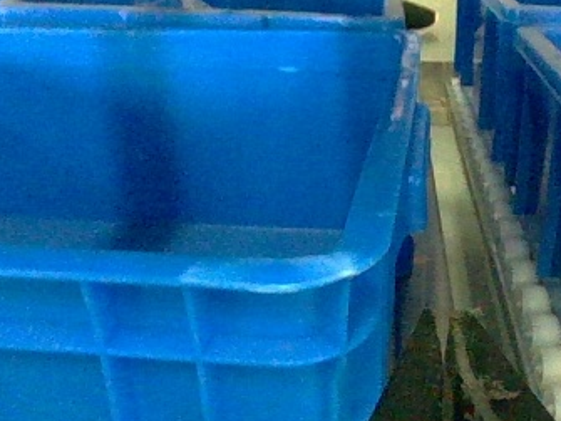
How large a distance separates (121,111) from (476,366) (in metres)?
0.479

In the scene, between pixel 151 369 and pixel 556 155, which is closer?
pixel 151 369

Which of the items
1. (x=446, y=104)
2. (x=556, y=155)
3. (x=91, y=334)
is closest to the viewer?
(x=91, y=334)

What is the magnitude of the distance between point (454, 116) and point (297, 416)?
0.732 metres

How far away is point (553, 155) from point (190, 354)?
31.9 cm

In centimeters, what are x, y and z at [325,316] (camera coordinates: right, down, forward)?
(1.3, 2.9, 19.0)

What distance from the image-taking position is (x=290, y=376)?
0.199 m

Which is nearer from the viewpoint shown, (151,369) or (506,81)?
(151,369)

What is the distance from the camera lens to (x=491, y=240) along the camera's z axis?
590mm

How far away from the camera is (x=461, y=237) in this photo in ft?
2.187

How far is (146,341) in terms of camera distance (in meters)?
0.199

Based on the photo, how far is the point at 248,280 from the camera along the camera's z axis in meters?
0.177

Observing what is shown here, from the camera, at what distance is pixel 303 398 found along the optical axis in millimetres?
201

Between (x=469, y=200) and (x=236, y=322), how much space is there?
57.8 cm

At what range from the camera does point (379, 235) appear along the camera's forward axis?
0.195 meters

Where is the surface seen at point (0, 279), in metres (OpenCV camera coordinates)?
(-0.077, 0.019, 0.205)

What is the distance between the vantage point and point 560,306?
459 millimetres

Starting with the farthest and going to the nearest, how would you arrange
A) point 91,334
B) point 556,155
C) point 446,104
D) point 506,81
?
point 446,104, point 506,81, point 556,155, point 91,334

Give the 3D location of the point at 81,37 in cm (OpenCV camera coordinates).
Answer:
(-14.3, -12.7, 51.1)

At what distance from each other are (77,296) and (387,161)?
0.372 feet

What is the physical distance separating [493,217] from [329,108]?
0.695ft

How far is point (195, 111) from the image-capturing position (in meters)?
0.516
